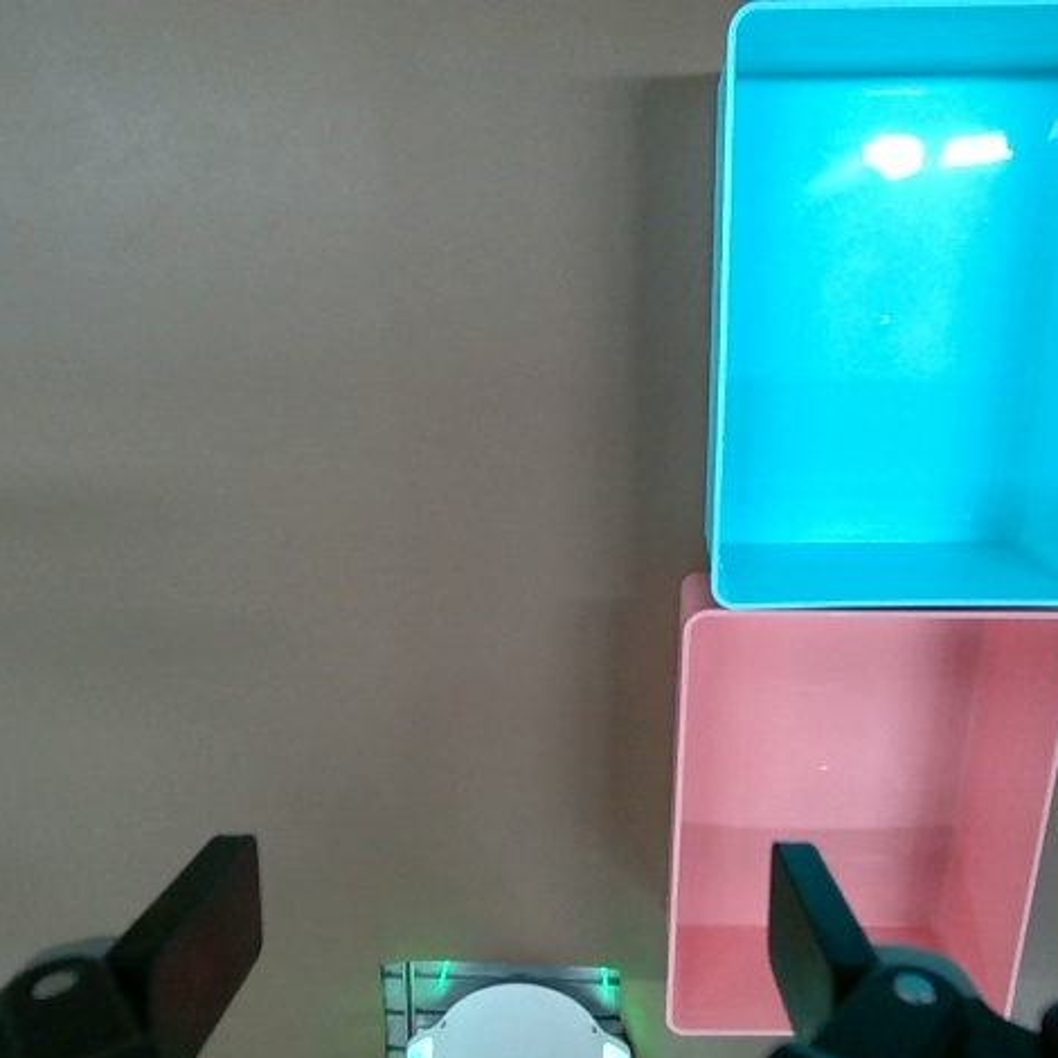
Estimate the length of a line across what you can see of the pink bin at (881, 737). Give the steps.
Real span ≈ 25.4 cm
Opposite edges: (676, 803), (1045, 819)
Span in pixels = √((1045 - 676)² + (819 - 803)²) = 369 px
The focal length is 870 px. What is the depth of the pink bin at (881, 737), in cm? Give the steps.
Depth = focal length · real span / span in pixels = 870 · 25.4 / 369 = 59.9 cm
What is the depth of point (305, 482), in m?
0.601
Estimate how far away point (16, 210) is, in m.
0.552
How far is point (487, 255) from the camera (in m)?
0.558
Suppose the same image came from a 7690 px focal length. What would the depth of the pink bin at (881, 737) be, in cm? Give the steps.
Depth = focal length · real span / span in pixels = 7690 · 25.4 / 369 = 529.3 cm
